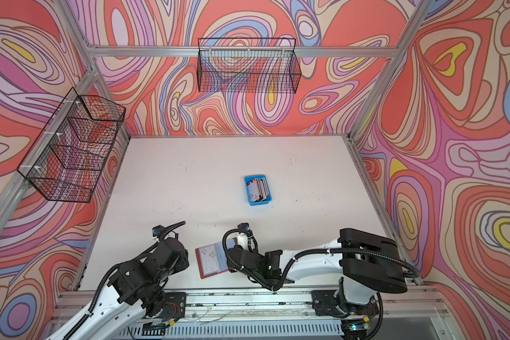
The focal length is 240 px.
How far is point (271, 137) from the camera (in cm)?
127.3
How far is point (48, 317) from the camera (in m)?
0.702
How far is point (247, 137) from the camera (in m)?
1.276
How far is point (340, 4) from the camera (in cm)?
83.5
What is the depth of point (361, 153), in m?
1.222
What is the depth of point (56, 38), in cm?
78.3
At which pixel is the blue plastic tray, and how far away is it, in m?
(258, 189), 0.984 m
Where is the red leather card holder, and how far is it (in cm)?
(212, 260), 82.7 cm
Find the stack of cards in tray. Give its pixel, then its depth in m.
(258, 191), 0.976 m
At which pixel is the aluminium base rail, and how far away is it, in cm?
(243, 315), 73.6 cm
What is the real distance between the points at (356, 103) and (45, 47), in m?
1.259
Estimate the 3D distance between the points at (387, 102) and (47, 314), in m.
1.468
